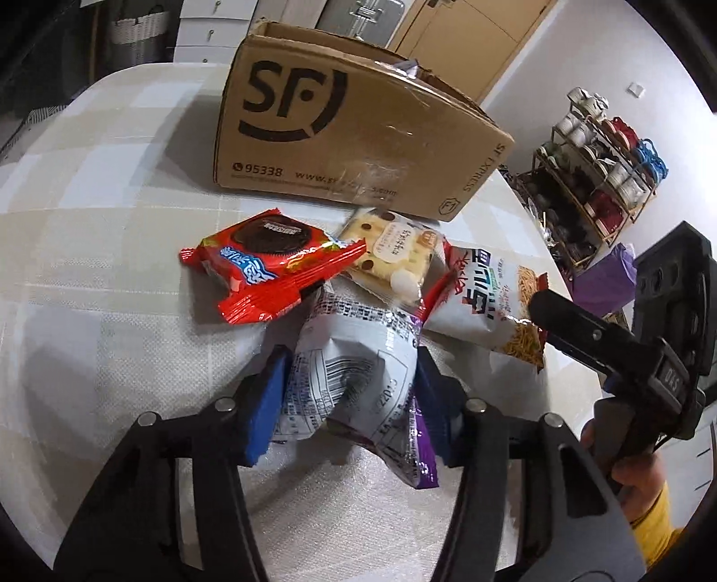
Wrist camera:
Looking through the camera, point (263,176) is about 0.188 meters away.
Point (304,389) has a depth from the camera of 0.095 meters.
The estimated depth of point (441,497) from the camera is 0.130 meters.
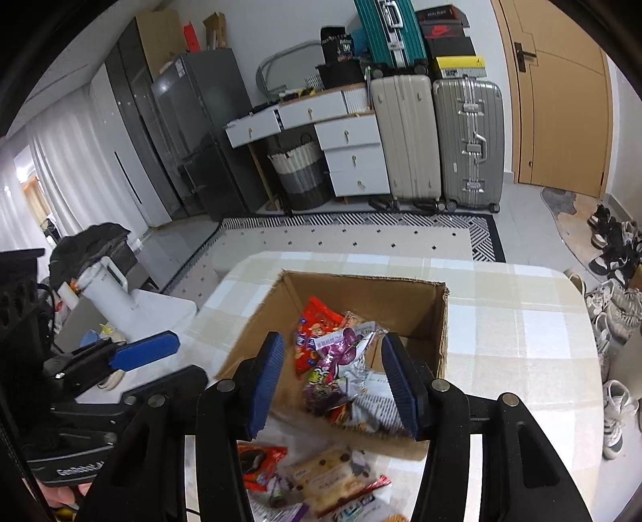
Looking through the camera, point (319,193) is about 1.762 meters away.
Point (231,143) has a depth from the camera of 1.526 meters.
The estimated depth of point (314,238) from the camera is 1.535 meters.
